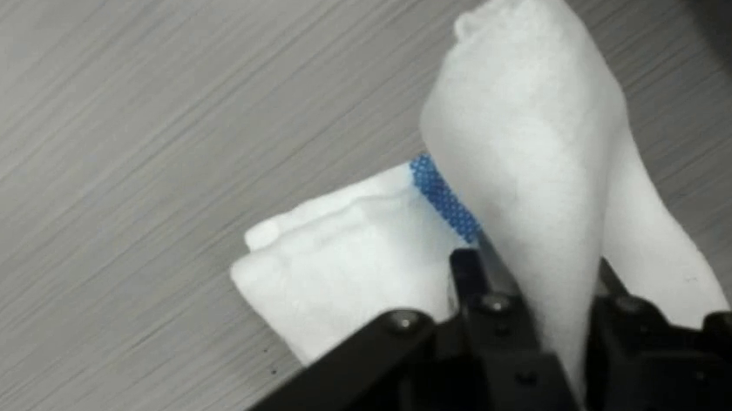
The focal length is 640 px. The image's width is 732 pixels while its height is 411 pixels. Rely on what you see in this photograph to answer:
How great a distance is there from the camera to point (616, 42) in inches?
8.54

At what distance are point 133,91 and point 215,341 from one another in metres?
0.11

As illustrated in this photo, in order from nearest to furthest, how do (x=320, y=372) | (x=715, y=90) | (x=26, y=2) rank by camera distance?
(x=320, y=372), (x=715, y=90), (x=26, y=2)

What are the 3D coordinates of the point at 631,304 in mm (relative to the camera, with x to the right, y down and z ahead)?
(54, 20, 126)

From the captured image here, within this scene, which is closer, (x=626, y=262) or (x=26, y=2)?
(x=626, y=262)

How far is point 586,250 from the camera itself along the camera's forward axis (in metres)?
0.14

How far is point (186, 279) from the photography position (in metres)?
0.26

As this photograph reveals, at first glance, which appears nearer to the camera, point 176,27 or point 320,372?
point 320,372

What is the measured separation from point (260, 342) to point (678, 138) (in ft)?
0.60

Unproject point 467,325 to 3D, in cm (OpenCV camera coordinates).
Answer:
(2.0, 2.3, 12.3)

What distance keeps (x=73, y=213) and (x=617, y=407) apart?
0.730ft

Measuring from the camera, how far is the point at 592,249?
14.0cm

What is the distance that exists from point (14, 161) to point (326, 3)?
0.14 metres

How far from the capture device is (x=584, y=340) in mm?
134

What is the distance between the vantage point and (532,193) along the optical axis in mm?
142

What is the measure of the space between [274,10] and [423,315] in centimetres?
14.8

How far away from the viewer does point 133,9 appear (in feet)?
0.78

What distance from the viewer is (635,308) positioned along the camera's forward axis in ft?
0.41

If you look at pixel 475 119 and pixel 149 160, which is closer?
pixel 475 119

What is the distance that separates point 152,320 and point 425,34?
161 mm

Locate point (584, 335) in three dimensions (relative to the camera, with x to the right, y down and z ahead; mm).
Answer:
(47, 28, 133)

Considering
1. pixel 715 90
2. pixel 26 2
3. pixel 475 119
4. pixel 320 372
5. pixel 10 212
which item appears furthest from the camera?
pixel 10 212

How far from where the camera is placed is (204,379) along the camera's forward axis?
0.28m
